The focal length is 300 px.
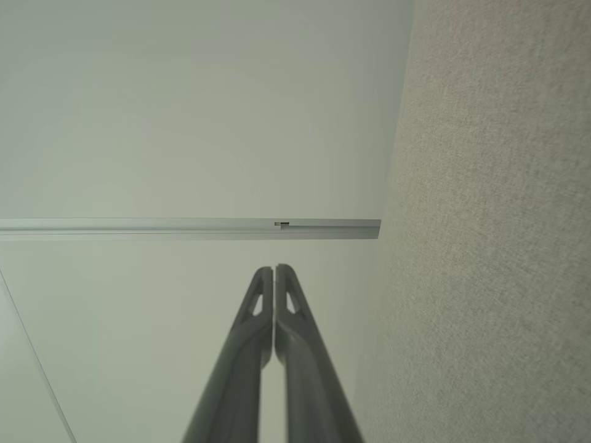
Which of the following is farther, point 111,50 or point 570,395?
point 111,50

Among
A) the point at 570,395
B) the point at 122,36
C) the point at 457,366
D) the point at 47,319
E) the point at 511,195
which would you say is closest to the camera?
the point at 570,395

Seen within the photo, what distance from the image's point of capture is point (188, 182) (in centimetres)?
68.3

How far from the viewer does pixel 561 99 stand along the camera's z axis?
0.510 feet

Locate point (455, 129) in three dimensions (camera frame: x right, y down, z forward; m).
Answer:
(0.120, -0.069, 0.245)

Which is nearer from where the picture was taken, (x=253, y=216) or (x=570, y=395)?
(x=570, y=395)

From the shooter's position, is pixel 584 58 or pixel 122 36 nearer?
pixel 584 58

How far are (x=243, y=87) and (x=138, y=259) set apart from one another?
0.488 metres

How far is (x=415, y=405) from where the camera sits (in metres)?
0.265

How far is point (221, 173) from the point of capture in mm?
682

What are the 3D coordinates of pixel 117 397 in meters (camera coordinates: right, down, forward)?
(-0.586, 0.580, 0.900)

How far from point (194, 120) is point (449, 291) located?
58.6cm

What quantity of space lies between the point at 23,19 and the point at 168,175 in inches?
15.43

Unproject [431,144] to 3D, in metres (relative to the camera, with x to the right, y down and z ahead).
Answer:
(0.118, -0.067, 0.280)

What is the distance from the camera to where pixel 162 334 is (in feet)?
2.719

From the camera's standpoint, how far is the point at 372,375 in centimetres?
39.2

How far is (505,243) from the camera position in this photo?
0.184 m

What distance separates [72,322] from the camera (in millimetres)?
791

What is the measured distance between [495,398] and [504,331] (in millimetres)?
41

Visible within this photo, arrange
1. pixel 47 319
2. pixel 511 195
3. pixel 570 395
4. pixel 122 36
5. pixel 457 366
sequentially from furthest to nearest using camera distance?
1. pixel 47 319
2. pixel 122 36
3. pixel 457 366
4. pixel 511 195
5. pixel 570 395

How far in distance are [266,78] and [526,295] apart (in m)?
0.589

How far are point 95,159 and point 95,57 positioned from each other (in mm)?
204

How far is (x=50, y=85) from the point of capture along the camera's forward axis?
59.1cm
